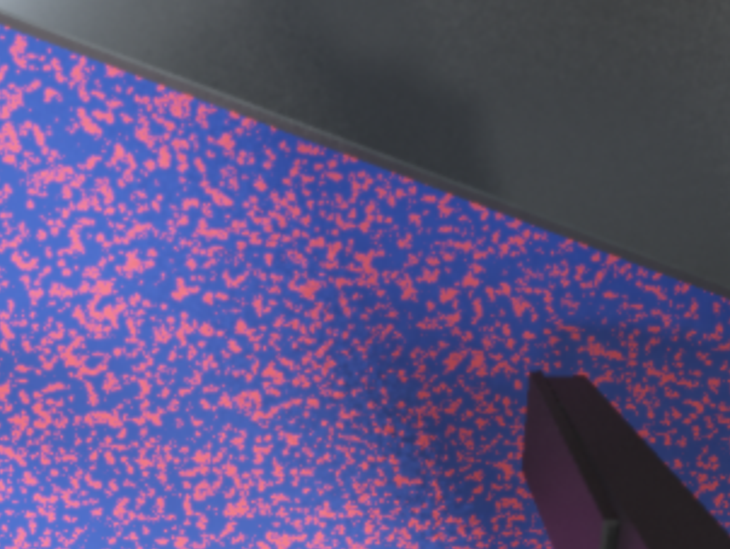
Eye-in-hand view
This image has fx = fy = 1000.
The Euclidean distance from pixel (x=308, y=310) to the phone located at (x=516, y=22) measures 4.3 cm.
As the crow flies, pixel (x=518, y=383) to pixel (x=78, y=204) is 6.1 cm.
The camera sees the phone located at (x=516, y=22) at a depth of 10.9 cm.
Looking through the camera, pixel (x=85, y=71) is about 11.5 cm away.
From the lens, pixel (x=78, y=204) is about 12.0 cm away.
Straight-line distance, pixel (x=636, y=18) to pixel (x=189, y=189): 5.4 cm.
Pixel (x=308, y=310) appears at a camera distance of 12.7 cm.
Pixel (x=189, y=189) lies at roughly 12.1 cm from the camera.
